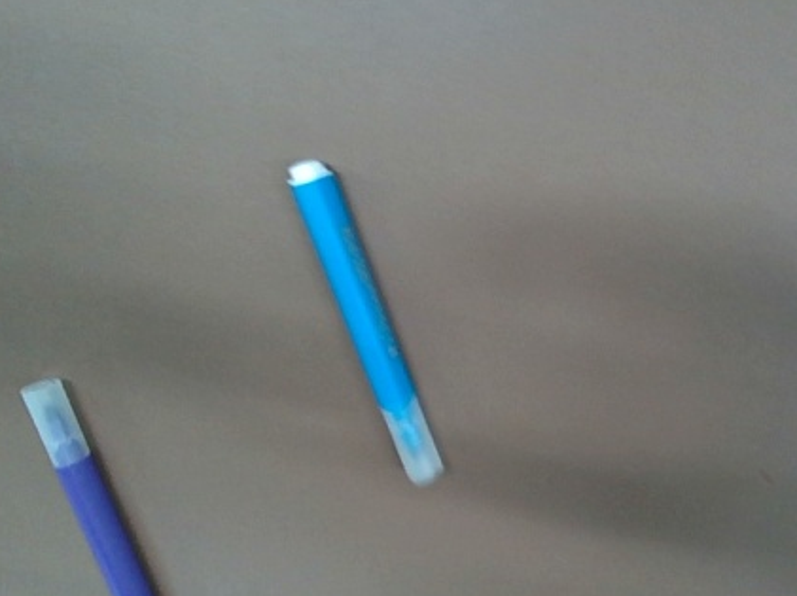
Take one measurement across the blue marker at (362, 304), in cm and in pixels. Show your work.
Actual size ≈ 13.5 cm
Opposite edges: (304, 162), (433, 479)
Size in pixels = √((433 - 304)² + (479 - 162)²) = 342 px
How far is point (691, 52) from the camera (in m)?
0.247
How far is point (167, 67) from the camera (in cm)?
25.6
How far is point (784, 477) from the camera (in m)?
0.306
